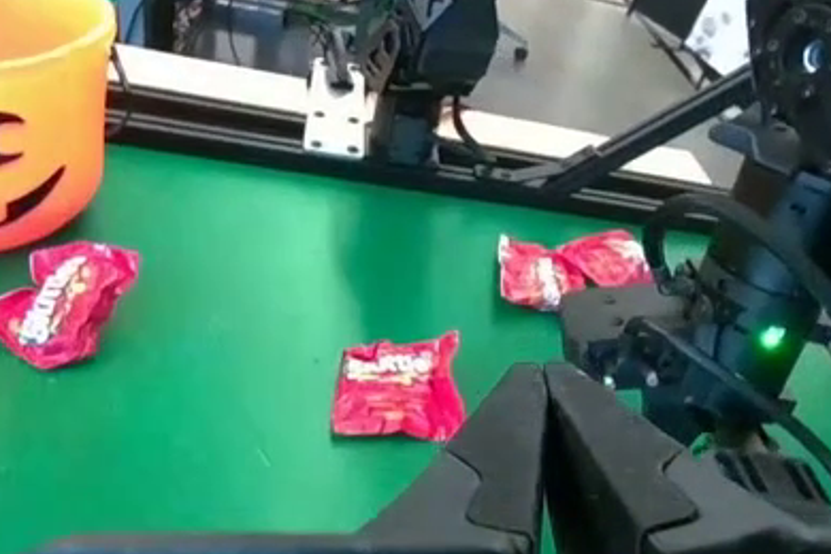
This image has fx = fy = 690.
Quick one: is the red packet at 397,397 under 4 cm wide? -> no
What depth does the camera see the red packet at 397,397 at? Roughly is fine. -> The red packet at 397,397 sits about 0.40 m away.
